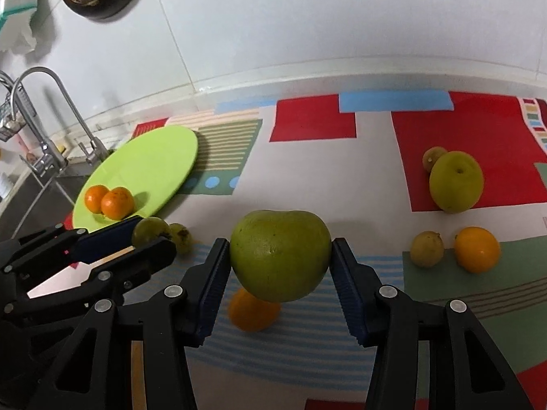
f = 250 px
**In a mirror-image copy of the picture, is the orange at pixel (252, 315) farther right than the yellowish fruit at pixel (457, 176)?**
Yes.

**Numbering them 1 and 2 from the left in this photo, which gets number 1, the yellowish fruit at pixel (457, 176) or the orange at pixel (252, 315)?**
The orange.

